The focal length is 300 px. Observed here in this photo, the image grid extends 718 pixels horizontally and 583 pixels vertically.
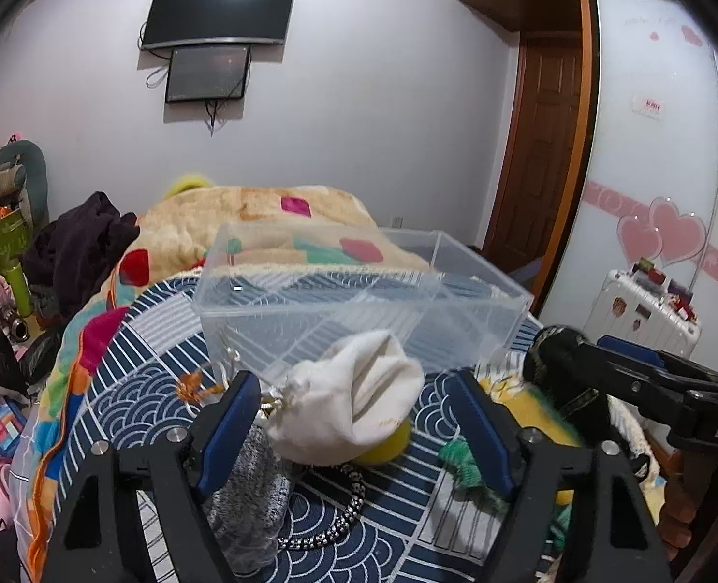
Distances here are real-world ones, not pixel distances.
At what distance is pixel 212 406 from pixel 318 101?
162.4cm

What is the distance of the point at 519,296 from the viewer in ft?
0.751

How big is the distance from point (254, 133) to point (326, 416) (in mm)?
1532

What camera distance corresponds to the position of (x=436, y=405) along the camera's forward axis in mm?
205

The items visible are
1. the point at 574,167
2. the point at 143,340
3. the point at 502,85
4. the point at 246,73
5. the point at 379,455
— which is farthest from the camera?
the point at 502,85

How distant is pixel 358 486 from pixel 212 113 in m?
1.559

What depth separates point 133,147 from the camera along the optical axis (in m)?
1.011

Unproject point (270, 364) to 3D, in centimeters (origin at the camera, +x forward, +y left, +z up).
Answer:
(17.8, 5.6, -4.6)

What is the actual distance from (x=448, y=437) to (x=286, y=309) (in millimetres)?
136

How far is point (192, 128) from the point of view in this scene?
1.120 metres

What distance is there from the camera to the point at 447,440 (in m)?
0.176

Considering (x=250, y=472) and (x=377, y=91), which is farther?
(x=377, y=91)

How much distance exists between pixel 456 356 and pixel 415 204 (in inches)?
72.20

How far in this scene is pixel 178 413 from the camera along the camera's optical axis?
6.20 inches

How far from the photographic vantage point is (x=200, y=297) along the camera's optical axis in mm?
156

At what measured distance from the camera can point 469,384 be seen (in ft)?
0.308

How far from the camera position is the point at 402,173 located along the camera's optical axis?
1.760 m

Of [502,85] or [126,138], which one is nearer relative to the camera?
[126,138]

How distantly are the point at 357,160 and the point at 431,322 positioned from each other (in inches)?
62.99

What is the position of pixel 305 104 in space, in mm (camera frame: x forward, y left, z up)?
(1304, 274, 971)

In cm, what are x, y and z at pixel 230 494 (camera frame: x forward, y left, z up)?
(10.1, 5.7, -9.0)

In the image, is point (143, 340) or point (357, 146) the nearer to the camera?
point (143, 340)

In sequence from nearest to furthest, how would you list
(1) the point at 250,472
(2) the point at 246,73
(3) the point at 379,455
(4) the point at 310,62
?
(1) the point at 250,472 → (3) the point at 379,455 → (2) the point at 246,73 → (4) the point at 310,62
